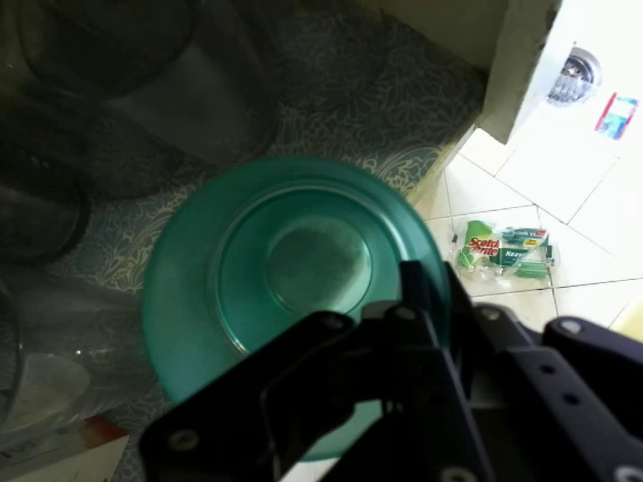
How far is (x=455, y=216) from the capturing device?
650 millimetres

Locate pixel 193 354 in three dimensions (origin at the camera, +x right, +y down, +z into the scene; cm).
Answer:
(-4.3, 3.9, 16.7)

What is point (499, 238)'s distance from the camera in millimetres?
620

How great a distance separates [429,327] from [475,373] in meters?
0.02

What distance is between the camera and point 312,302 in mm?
190

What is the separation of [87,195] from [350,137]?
0.613ft

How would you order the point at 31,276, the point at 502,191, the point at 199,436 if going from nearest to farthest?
the point at 199,436 < the point at 31,276 < the point at 502,191

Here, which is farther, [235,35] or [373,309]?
[235,35]

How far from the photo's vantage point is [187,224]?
17.4 cm

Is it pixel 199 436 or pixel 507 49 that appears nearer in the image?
pixel 199 436

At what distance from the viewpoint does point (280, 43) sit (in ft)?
1.03

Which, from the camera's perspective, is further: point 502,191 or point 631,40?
point 631,40

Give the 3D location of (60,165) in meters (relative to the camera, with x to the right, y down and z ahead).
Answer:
(-0.161, -0.046, 0.306)

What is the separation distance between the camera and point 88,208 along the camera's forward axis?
0.35m

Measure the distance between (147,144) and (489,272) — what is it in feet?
1.51

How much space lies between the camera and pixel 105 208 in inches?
13.69

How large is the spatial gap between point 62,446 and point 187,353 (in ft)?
0.53

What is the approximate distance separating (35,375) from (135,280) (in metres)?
0.14

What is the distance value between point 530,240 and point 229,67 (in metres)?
0.48

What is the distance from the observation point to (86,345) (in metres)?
0.25

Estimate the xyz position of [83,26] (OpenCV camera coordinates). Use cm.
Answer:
(-11.0, -10.0, 23.0)

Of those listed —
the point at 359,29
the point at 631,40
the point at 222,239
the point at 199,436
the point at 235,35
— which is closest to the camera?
the point at 199,436

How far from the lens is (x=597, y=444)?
0.07m
